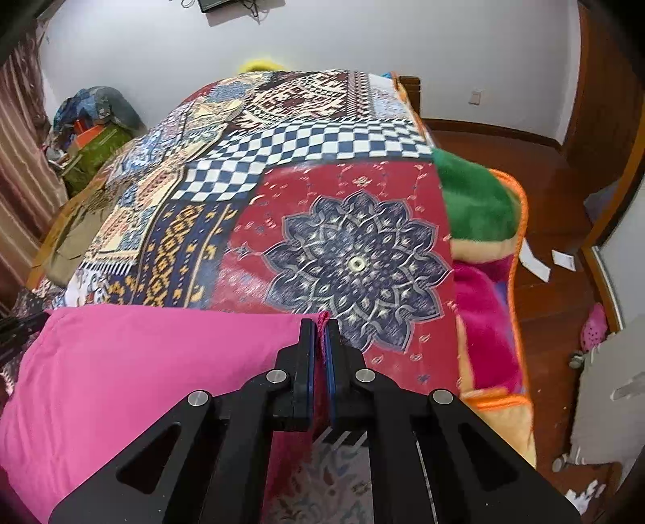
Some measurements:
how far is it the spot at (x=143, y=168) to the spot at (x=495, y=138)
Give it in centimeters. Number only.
183.8
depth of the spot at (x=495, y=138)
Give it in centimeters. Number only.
115.5
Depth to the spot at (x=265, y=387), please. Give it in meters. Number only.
0.071
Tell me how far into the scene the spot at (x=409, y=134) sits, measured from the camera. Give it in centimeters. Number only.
22.1
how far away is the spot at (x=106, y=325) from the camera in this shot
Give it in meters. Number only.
0.139
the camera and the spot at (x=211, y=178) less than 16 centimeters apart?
no
